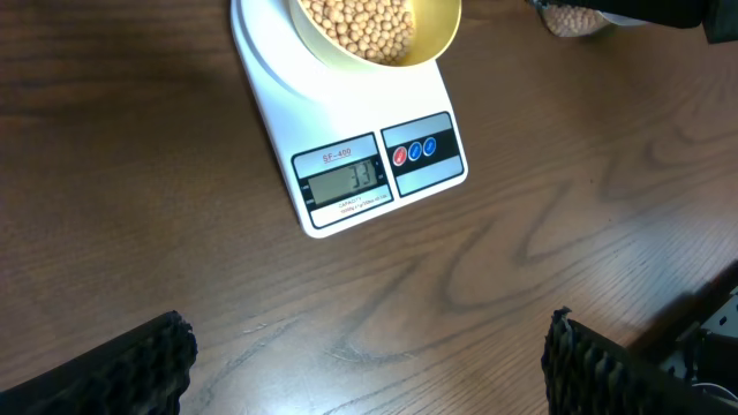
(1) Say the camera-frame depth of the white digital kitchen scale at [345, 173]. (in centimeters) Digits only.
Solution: 27.7
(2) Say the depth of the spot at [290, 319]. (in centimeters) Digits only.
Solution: 26.9
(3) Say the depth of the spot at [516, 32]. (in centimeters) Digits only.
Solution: 38.6
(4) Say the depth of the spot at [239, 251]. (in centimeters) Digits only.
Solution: 26.1
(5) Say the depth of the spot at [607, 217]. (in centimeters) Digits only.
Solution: 40.9
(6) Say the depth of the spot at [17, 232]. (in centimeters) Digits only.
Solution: 21.5
